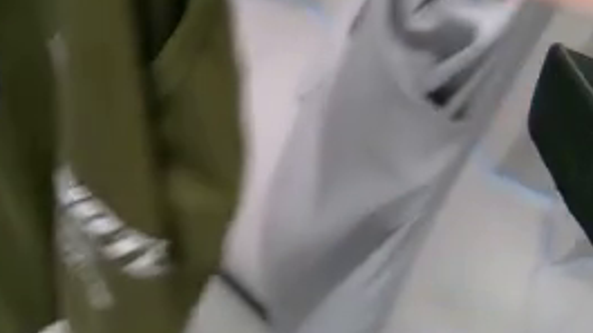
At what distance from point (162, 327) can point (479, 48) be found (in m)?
0.24

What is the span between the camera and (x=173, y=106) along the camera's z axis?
0.33m

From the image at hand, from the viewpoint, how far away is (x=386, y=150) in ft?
1.46

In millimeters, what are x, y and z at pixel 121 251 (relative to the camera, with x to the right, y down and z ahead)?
(-93, 44, 377)

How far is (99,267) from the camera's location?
38.7 centimetres

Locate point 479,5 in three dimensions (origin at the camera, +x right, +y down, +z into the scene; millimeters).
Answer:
(88, -79, 357)

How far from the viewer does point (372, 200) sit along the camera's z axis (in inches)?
18.58

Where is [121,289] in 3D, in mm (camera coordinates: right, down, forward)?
(-97, 67, 397)

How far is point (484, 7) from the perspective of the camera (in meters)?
0.35

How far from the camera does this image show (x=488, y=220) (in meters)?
1.38

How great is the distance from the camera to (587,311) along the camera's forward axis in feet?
4.32

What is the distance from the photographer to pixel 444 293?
1.27 metres

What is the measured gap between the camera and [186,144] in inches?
13.80

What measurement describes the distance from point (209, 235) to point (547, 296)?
1.05 metres
